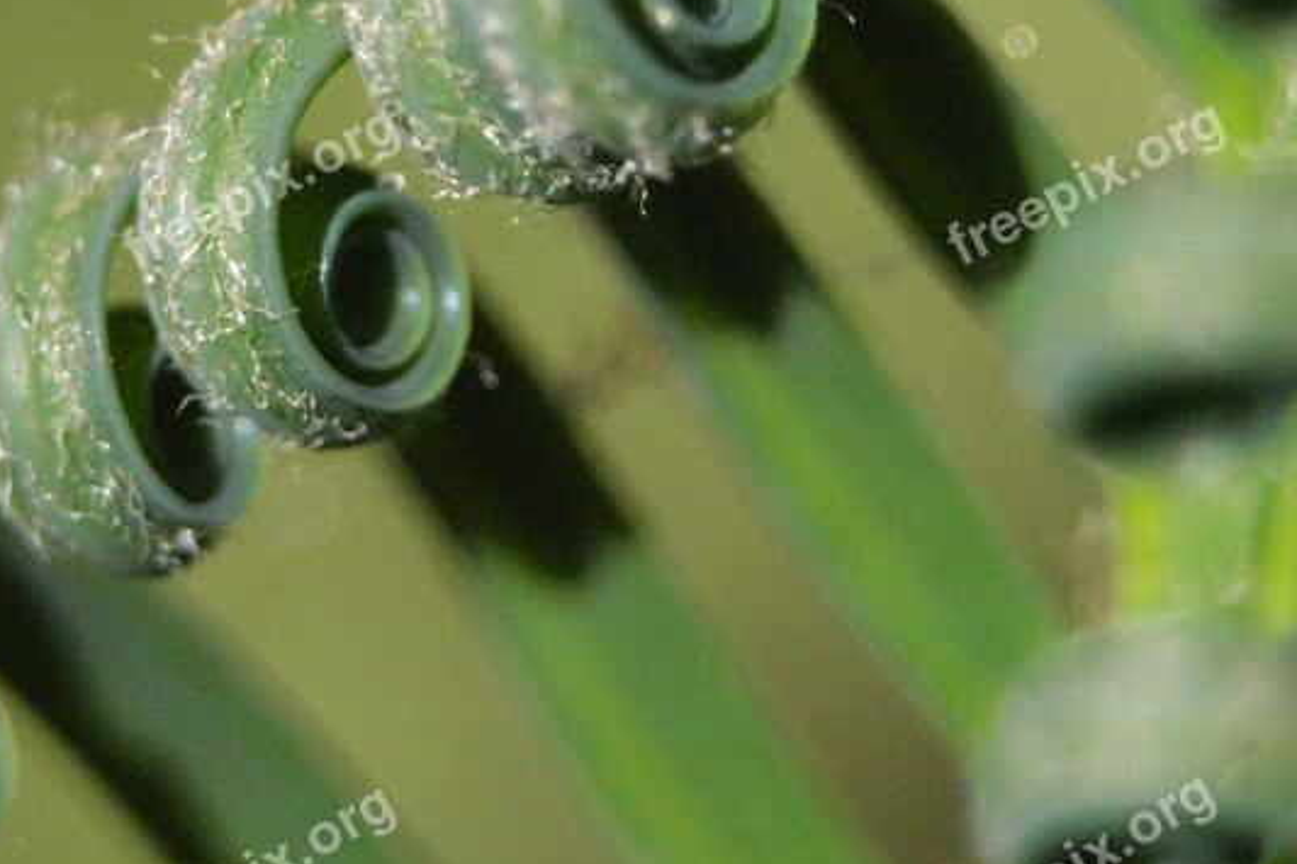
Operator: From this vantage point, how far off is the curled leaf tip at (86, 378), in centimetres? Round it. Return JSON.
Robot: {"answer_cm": 11}
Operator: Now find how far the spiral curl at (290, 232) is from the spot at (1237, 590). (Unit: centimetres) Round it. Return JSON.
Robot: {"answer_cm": 3}
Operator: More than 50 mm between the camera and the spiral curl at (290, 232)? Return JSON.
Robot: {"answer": true}
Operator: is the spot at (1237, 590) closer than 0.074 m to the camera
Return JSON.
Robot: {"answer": false}
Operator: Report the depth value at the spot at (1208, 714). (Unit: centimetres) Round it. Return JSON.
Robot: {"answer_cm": 9}
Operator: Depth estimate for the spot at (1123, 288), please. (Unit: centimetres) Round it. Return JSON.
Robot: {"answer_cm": 9}
